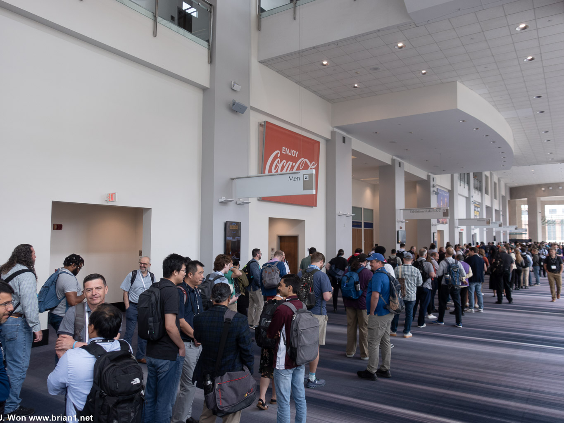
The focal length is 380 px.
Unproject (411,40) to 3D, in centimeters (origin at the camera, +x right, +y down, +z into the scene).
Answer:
(281, -371, 831)

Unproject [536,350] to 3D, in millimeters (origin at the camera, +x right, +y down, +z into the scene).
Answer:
(3962, 2171, 5992)

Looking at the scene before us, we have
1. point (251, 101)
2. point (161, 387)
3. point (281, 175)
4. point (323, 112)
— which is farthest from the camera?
point (323, 112)

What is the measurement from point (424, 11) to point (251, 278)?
5.86 m

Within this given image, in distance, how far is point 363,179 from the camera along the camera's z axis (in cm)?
2032

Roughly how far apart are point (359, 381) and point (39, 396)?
3467 millimetres

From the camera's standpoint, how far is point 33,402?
3.75m

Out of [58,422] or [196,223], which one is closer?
[58,422]

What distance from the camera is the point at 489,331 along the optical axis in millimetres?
7179

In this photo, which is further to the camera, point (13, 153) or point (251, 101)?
point (251, 101)

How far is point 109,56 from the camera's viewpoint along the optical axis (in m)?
6.73

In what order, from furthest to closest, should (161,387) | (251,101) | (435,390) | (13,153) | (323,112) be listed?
(323,112) → (251,101) → (13,153) → (435,390) → (161,387)

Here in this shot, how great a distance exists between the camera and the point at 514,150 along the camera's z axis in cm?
1973

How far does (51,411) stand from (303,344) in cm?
259

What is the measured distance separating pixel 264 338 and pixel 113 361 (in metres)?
1.32

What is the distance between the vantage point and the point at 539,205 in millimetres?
41860

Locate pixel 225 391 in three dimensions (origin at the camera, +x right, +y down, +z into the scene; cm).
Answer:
(-38, 121, 256)

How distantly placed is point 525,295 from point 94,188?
41.3 feet

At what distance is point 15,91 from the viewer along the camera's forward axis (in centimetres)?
541

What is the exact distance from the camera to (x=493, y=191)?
34.4m

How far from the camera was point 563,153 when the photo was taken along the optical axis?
20.5 metres

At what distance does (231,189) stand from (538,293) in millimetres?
10722

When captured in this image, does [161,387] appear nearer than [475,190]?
Yes
